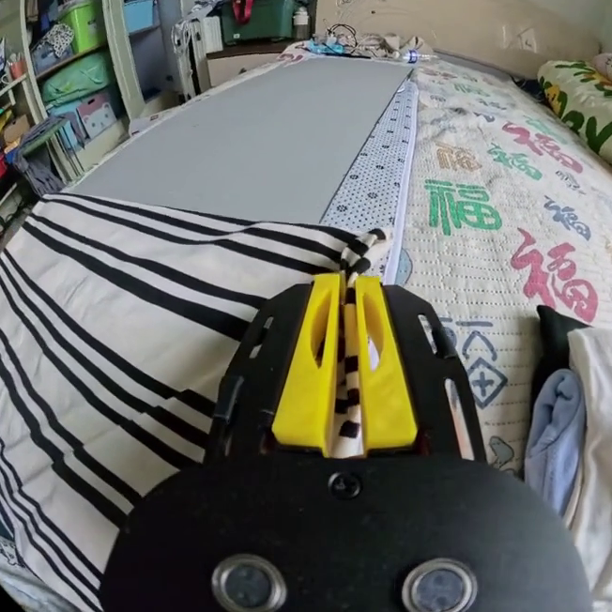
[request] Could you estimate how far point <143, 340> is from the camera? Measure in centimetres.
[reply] Maybe 20.6 centimetres.
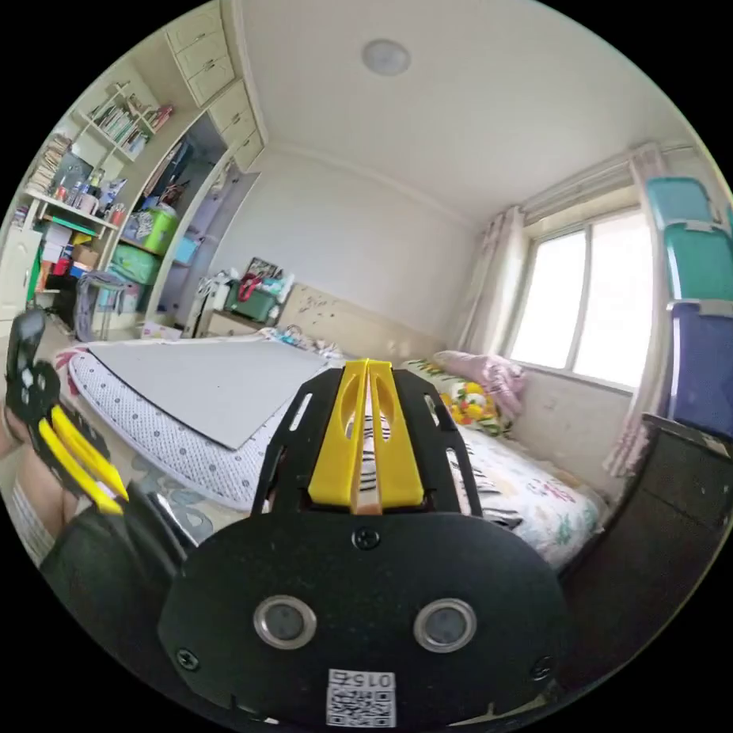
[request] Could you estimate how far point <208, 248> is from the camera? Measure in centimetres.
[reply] Maybe 245.8 centimetres.
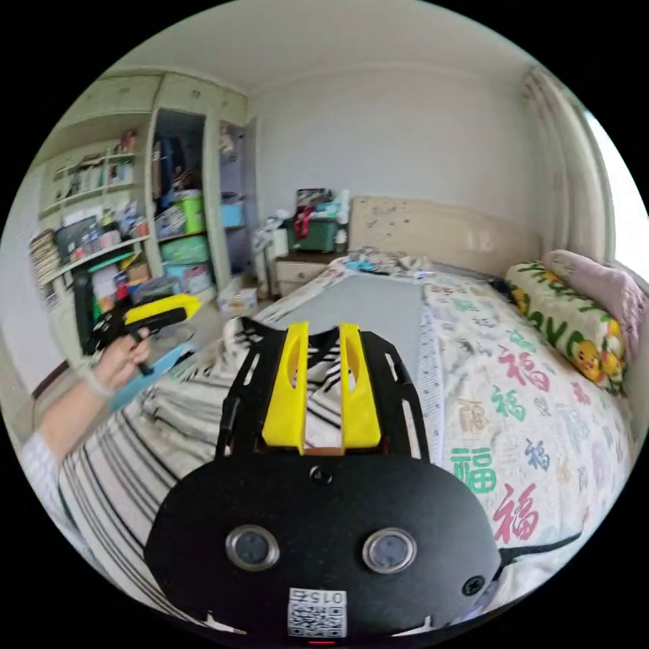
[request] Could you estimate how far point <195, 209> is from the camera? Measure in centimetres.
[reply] Maybe 175.8 centimetres.
